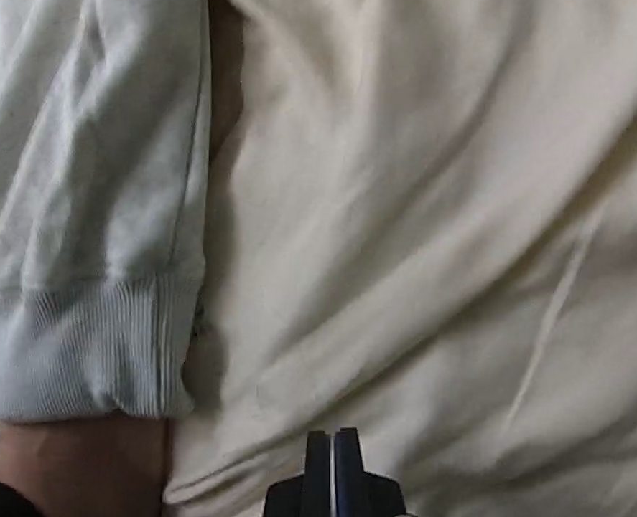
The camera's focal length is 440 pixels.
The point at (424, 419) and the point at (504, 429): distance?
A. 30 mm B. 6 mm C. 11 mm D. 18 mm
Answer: A
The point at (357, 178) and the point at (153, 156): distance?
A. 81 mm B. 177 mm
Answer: A
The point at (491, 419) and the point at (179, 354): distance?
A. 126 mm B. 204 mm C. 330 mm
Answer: A
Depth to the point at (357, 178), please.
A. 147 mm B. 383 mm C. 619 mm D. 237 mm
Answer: A
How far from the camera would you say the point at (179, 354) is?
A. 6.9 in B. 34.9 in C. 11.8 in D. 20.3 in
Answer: A
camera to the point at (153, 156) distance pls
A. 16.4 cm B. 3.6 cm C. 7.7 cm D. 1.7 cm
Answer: A
